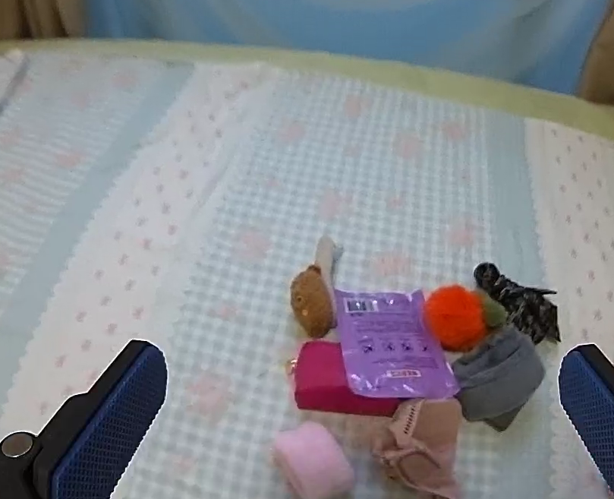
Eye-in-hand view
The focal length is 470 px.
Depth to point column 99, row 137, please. The z-distance from the camera to point column 99, row 137 is 69.3 cm.
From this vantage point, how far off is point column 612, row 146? From where the picture was taken, point column 612, row 146 is about 68.6 cm away.
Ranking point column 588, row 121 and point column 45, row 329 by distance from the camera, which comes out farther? Comparing how far point column 588, row 121 and point column 45, row 329 are from the camera, the farther is point column 588, row 121.
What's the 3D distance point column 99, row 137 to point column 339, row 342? The estimated distance from point column 339, row 342 to point column 99, row 137 is 51.3 cm.
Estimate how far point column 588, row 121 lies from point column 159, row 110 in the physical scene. Measured point to point, point column 159, row 110 and point column 588, row 121 are 77.3 cm apart.
